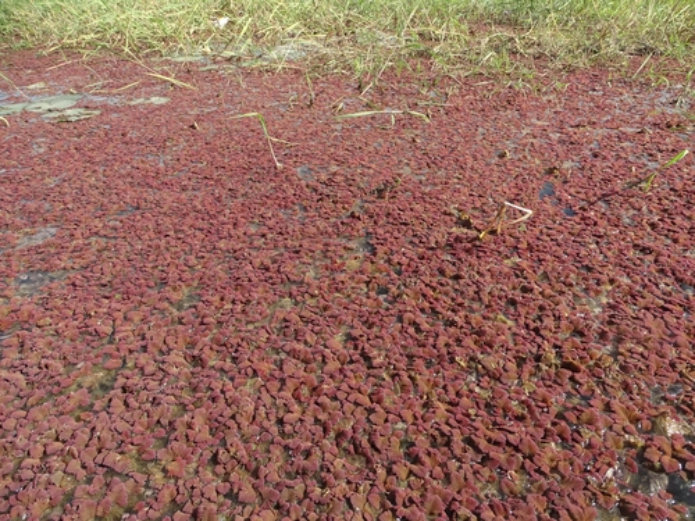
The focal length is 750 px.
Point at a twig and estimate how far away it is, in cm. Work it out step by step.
Location: (501, 218)
Opposite edges: (478, 234), (527, 209)
Size in pixels = sqrt((527 - 478)^2 + (234 - 209)^2) = 55 px
True size ≈ 12.4 cm
Distance = focal length * true size / size in pixels = 750 * 12.4 / 55 = 169.1 cm
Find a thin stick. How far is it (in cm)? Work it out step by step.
Location: (382, 111)
Opposite edges: (335, 116), (428, 117)
Size in pixels = sqrt((428 - 335)^2 + (117 - 116)^2) = 93 px
True size ≈ 28.3 cm
Distance = focal length * true size / size in pixels = 750 * 28.3 / 93 = 228.2 cm
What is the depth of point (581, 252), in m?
1.65
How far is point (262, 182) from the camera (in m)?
1.94
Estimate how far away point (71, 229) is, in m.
1.75
